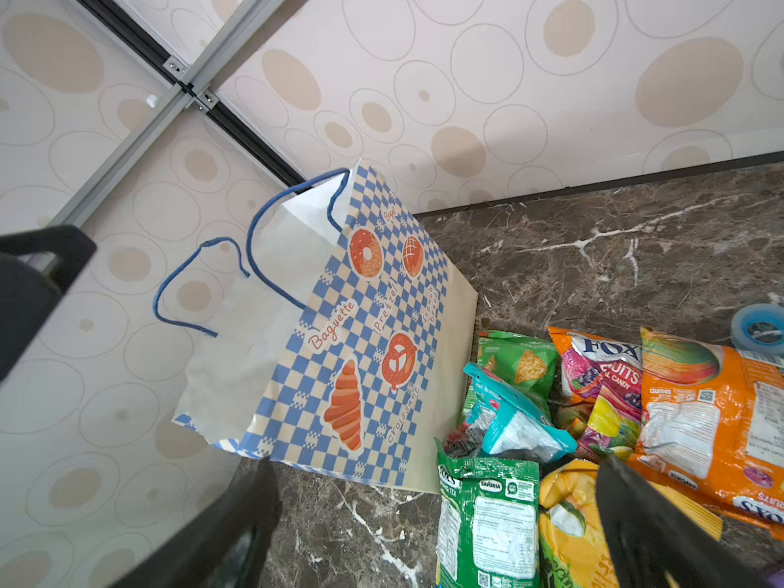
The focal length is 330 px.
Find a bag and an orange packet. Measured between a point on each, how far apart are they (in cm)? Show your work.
Bag: pixel (324, 374), depth: about 26.4 cm
Orange packet: pixel (722, 437), depth: about 27.8 cm
Gap across the image: about 33.6 cm
Depth gap = 27.8 - 26.4 = 1.4 cm
Straight-line distance = sqrt(gap across the image^2 + depth gap^2) = sqrt(33.6^2 + 1.4^2) = 33.6 cm
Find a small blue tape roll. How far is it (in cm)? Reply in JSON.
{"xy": [758, 313], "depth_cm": 32.0}
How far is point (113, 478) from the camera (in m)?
0.57
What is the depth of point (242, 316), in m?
0.40
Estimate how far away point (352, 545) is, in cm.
45.4
